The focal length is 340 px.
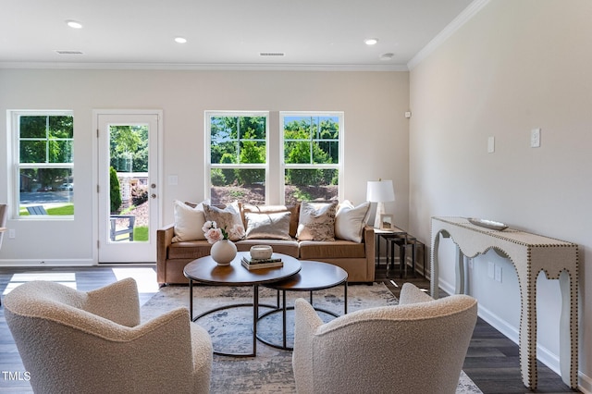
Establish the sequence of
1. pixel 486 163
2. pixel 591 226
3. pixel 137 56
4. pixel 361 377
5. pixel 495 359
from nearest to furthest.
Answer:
pixel 361 377 → pixel 591 226 → pixel 495 359 → pixel 486 163 → pixel 137 56

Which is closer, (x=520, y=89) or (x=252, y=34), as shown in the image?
(x=520, y=89)

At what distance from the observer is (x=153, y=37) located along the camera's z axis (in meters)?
3.54

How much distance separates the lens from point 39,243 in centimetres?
444

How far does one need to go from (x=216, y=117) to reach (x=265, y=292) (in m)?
2.45

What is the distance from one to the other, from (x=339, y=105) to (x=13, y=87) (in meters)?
4.24

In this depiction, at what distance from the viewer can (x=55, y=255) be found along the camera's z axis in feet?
14.6

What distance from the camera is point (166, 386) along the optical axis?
3.84ft

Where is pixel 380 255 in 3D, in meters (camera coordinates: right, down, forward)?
(1.14, 0.79, 4.54)

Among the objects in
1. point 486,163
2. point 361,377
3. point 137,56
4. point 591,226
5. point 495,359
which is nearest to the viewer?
point 361,377

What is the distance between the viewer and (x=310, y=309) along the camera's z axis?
1.39 m

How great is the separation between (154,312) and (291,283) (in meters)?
1.44

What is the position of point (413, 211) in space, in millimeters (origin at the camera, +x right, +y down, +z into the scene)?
(1548, 188, 4434)

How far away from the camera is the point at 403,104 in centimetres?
454

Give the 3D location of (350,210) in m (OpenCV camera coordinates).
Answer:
(0.62, 0.15, 3.89)

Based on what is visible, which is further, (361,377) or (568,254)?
(568,254)

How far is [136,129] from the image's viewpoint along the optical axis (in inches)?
176

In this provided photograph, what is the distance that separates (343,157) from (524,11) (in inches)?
100.0

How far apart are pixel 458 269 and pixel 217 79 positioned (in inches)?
142

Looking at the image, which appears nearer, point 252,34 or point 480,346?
point 480,346

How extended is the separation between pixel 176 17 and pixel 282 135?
6.31 ft

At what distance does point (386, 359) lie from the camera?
102cm

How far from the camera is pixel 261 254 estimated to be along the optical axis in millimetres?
2506
